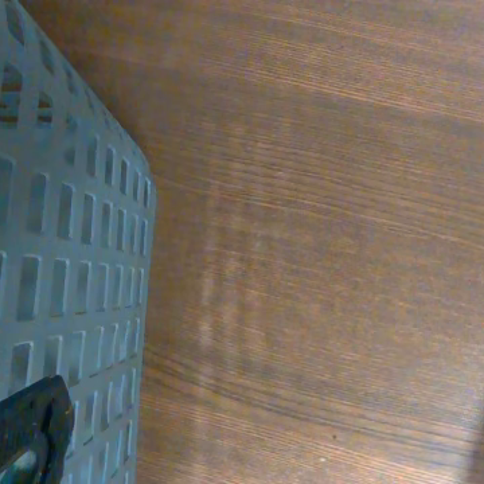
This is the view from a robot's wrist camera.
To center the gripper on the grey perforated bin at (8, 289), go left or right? Left.
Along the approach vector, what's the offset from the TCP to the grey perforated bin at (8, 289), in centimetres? Around 7.2 centimetres.
